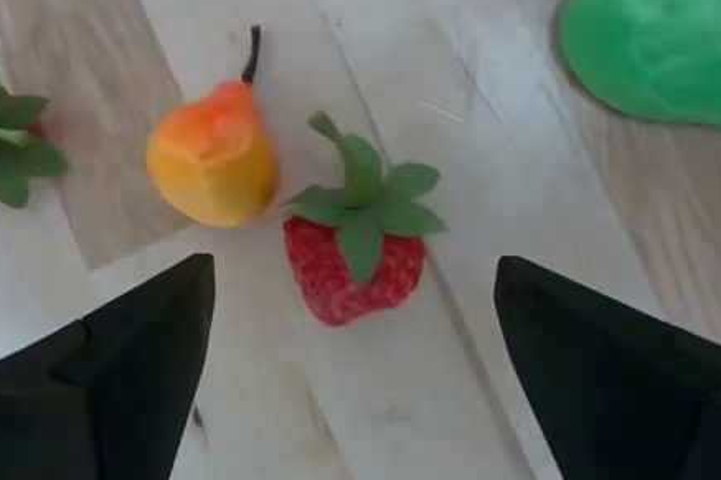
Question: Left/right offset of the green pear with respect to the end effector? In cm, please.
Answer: 6.7 to the right

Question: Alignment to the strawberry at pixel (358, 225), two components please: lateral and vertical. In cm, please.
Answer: 0.0 to the right, 0.9 up

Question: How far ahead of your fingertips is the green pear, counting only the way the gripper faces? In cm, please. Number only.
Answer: 1.4

